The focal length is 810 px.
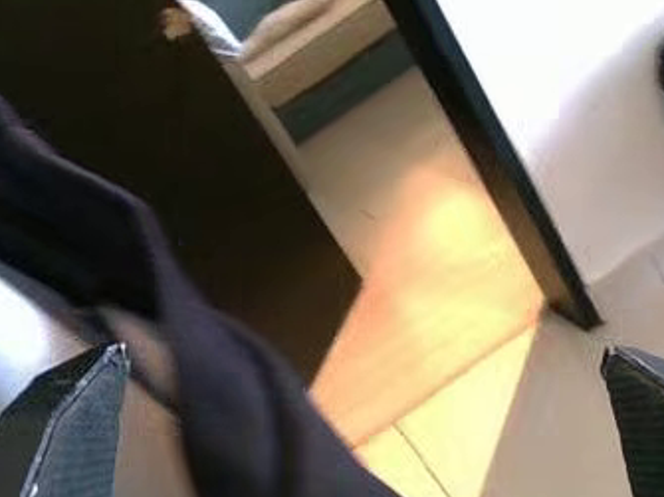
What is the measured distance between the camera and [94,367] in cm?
9.6

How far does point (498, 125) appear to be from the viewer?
1.195 m

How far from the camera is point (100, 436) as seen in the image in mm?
97

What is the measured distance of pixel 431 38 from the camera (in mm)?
1162

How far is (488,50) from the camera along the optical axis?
3.851ft

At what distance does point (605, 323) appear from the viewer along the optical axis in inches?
50.80

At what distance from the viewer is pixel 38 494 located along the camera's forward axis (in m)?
0.079
